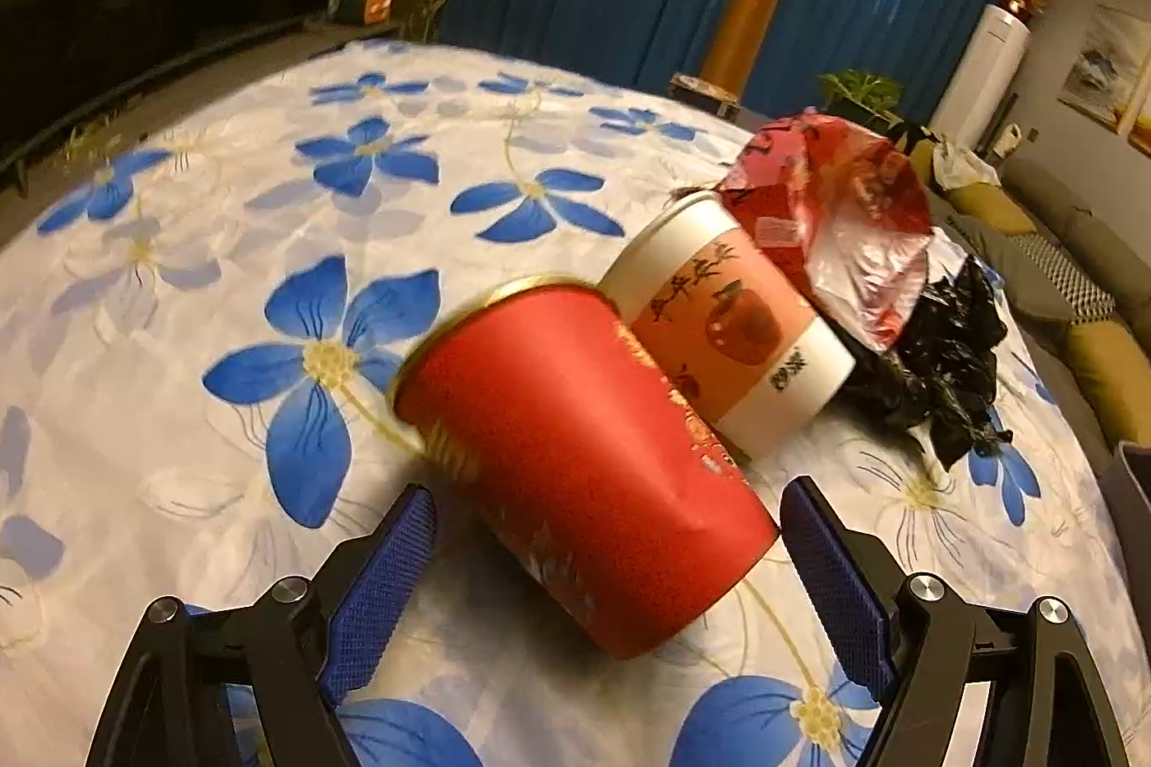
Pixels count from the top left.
Viewed from the camera, which direction does the red cup located at <534, 397> move if it trades places with the potted plant located at <858, 97>: left or right? Return JSON.

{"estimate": "right"}

To slide the potted plant located at <858, 97> away from the red cup located at <534, 397>, which way do I push it, left or right, from the camera's view? Return JSON.

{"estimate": "right"}

Is it correct to say that the potted plant located at <858, 97> sits farther from the camera than the red cup located at <534, 397>? Return JSON.

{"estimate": "yes"}

If something moved straight from the lens to each object at the same pace, which trip, to the red cup located at <534, 397> or the potted plant located at <858, 97>, would be slower? Return JSON.

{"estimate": "the potted plant"}

